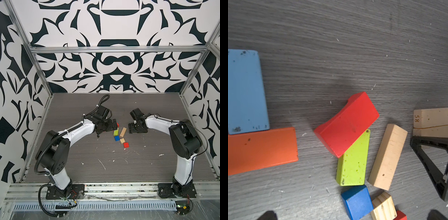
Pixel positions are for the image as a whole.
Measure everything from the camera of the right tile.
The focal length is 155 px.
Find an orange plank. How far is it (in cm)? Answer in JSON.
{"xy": [255, 151], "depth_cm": 12.9}
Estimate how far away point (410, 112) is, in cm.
22.1
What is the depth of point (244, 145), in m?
0.12
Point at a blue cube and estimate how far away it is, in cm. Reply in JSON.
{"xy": [356, 203], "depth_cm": 17.5}
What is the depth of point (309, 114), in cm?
16.1
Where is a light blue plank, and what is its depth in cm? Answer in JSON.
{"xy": [240, 91], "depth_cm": 12.2}
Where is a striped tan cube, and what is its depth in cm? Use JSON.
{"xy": [383, 210], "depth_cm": 19.4}
